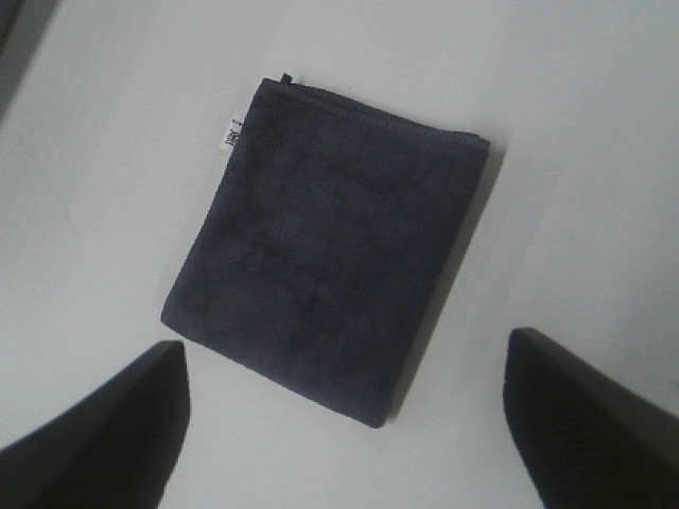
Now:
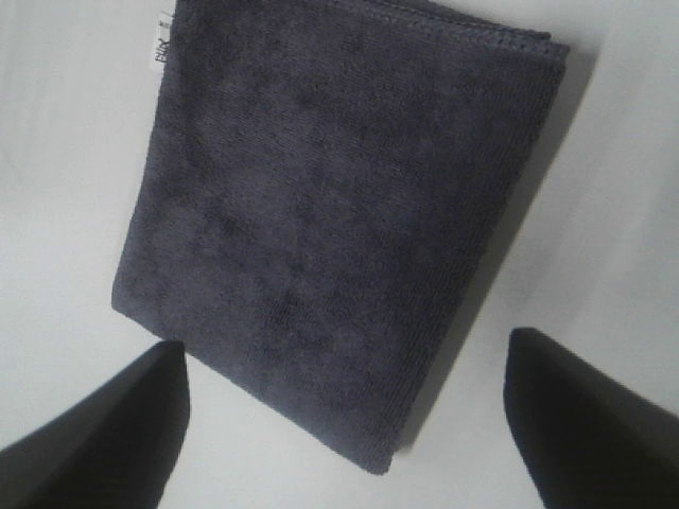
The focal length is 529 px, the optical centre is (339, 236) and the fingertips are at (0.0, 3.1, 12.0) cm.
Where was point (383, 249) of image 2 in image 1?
[383, 258]
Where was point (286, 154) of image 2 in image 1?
[317, 201]
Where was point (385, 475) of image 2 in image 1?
[380, 429]
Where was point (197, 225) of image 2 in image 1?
[245, 251]
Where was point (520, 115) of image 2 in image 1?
[466, 175]
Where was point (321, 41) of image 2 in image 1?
[344, 136]
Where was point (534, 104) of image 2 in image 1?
[473, 169]
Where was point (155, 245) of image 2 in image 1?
[208, 267]
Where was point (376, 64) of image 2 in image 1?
[379, 149]
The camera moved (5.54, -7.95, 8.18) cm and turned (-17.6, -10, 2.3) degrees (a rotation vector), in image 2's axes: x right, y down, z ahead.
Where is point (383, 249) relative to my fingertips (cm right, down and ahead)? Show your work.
Match in image 1: (383, 258)
Lens distortion: small
Corrected for the turn = (383, 258) rotated by (17.6, 10, -2.3) degrees = (480, 86)
Parallax in y = 86 − 249 = -163 px
Pixels from centre = 86 − 236 = -150 px
Depth = (focal length × move down − pixels from centre × move ahead) ÷ parallax = (529 × (-7.95) − (-150) × 8.18) ÷ (-163) = (-4205.55 − (-1227)) ÷ (-163) = -2978.55 ÷ (-163) = 18.3 cm
Right of the camera = (x − centre x) × depth ÷ focal length = (383 − 339) × 18.3 ÷ 529 = 1.5 cm
Down from the camera = (y − centre y) × depth ÷ focal length = (249 − 236) × 18.3 ÷ 529 = 0.4 cm
Offset = (right, down, depth) − fingertips = (1.5, 0.4, 18.3) − (0.0, 3.1, 12.0) = (1.5, -2.7, 6.3) cm
Between the fingers? no
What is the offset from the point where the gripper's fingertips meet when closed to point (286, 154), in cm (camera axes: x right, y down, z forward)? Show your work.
Match in image 1: (317, 201)
Lens distortion: small
Corrected for the turn = (317, 201) rotated by (17.6, 10, -2.3) degrees = (407, 26)
Parallax in y = 26 − 154 = -128 px
Pixels from centre = 26 − 236 = -210 px
Depth = (focal length × move down − pixels from centre × move ahead) ÷ parallax = (529 × (-7.95) − (-210) × 8.18) ÷ (-128) = (-4205.55 − (-1717.8)) ÷ (-128) = -2487.75 ÷ (-128) = 19.4 cm
Right of the camera = (x − centre x) × depth ÷ focal length = (286 − 339) × 19.4 ÷ 529 = -1.9 cm
Down from the camera = (y − centre y) × depth ÷ focal length = (154 − 236) × 19.4 ÷ 529 = -3.0 cm
Offset = (right, down, depth) − fingertips = (-1.9, -3.0, 19.4) − (0.0, 3.1, 12.0) = (-1.9, -6.1, 7.4) cm
Between the fingers? no
